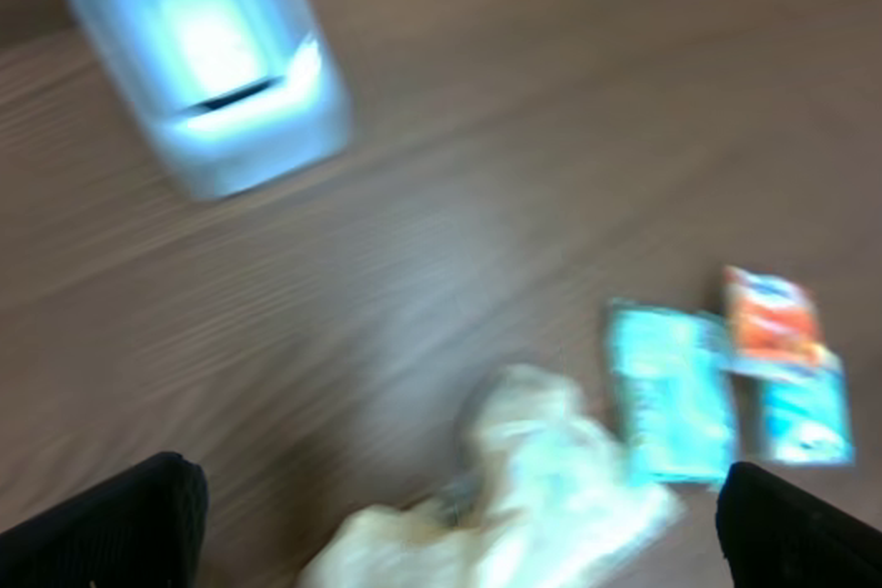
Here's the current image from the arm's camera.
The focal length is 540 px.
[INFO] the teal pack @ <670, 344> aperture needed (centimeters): 7.2
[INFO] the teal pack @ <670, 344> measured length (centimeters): 10.8
